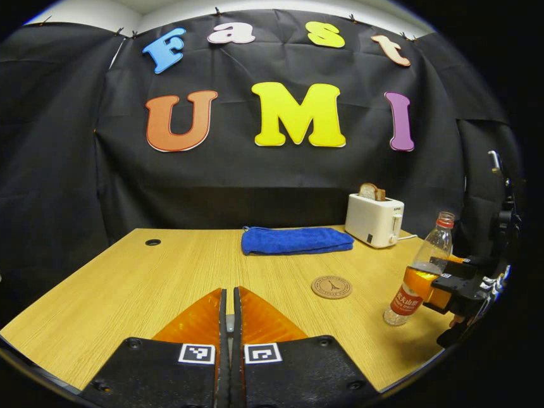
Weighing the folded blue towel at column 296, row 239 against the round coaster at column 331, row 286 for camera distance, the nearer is the round coaster.
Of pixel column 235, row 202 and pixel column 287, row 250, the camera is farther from pixel column 235, row 202.
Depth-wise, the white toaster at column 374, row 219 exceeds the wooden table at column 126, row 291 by 26.4 cm.
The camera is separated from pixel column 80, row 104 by 46.0 cm.
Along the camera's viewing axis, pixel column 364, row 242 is 59.6 cm out.
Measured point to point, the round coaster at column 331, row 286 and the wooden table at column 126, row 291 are 41.6 cm apart.
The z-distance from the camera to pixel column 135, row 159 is 63.7 cm.
